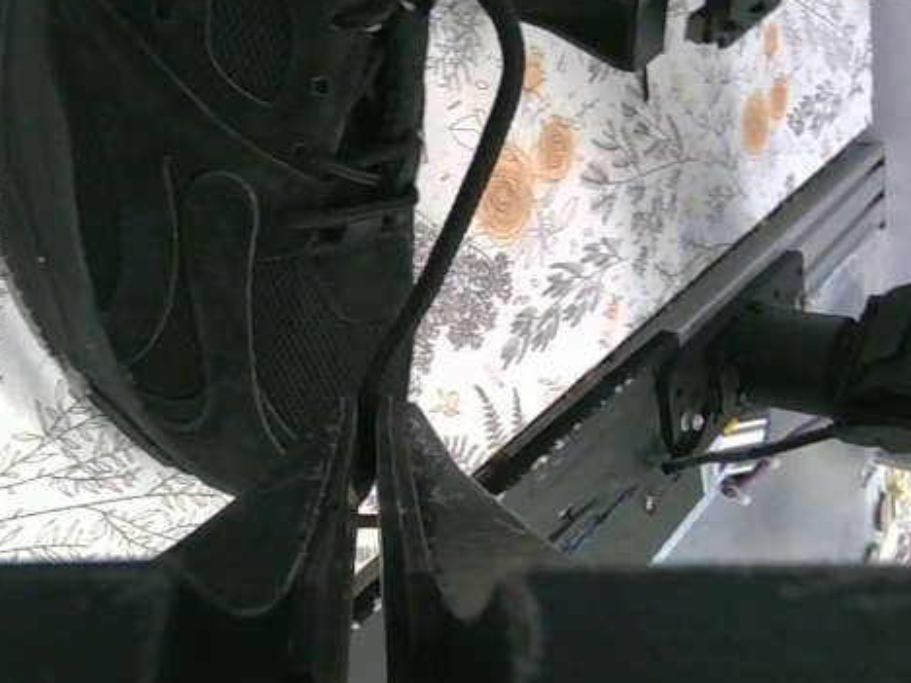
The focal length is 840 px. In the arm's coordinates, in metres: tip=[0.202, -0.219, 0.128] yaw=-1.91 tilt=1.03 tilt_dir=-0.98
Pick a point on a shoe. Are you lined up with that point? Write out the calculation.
Shoe: at (201, 51)
Where the gripper would land, going straight down: (167, 366)
Gap right in the picture ≈ -0.001 m
Gap up in the picture ≈ 0.071 m
Picture right, in the arm's axes = (cos(yaw), sin(yaw)) = (cos(-1.91), sin(-1.91)) = (-0.333, -0.943)
Picture up, in the arm's axes = (-sin(yaw), cos(yaw)) = (0.943, -0.333)
Move = gap right * picture right + gap up * picture up = -0.001 * (-0.333, -0.943) + 0.071 * (0.943, -0.333) = (0.067, -0.023) m
New position = tip + move = (0.202, -0.219) + (0.067, -0.023) = (0.269, -0.242) m
Length of the move = sqrt(0.067^2 + (-0.023)^2) = 0.071 m
Lined up (within 0.02 m)? 0.071 >= 0.02, so no
